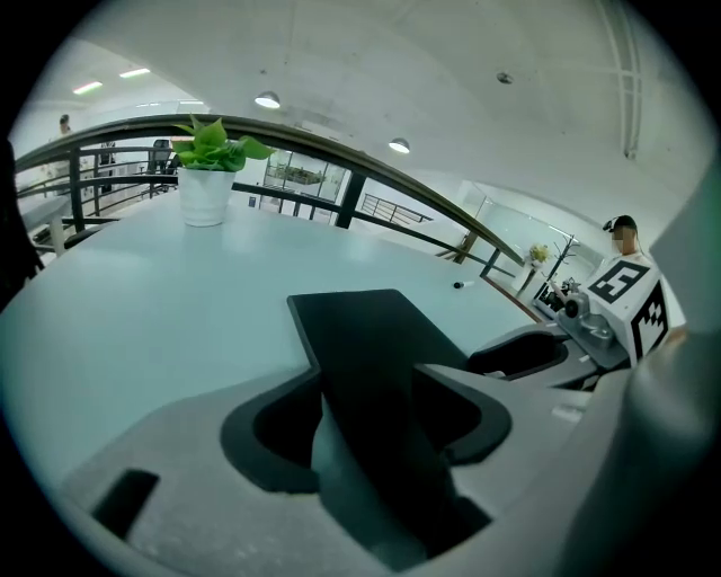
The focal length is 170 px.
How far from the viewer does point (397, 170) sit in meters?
0.631

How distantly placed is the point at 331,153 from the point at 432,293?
58.7 cm

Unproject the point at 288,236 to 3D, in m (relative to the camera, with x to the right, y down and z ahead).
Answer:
(-0.156, -0.099, 0.321)

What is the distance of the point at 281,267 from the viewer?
8.55 inches

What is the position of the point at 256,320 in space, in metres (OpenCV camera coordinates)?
(-0.096, 0.032, 0.133)

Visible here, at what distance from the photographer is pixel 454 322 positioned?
0.847ft

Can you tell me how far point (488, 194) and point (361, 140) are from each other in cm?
427.7

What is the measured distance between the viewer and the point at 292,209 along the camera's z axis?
609.0 centimetres

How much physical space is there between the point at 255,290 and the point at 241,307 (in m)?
0.029

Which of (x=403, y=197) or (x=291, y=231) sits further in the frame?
(x=403, y=197)

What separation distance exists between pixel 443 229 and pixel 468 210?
2.336 metres

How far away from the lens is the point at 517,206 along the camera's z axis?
10.922ft

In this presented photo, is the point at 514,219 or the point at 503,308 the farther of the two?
the point at 514,219

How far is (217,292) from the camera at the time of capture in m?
0.137

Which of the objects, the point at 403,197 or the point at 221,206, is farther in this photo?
the point at 403,197

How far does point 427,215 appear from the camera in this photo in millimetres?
4216

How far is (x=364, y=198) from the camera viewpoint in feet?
20.688

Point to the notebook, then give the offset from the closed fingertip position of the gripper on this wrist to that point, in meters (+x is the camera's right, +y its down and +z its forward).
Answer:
(361, 328), offset (-0.012, -0.019, 0.019)
